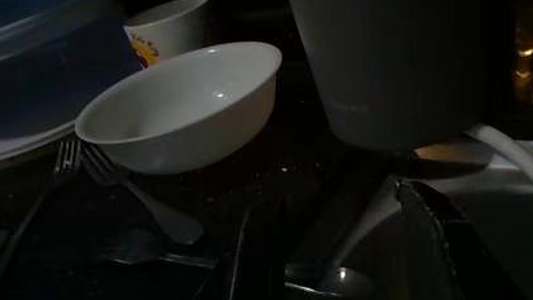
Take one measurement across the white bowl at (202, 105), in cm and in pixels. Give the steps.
True size ≈ 12.2 cm
Edges: (101, 146), (274, 77)
Size in pixels = √((274 - 101)² + (146 - 77)²) = 186 px
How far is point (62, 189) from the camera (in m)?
0.395
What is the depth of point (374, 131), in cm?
32.1
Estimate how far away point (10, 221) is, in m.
0.372
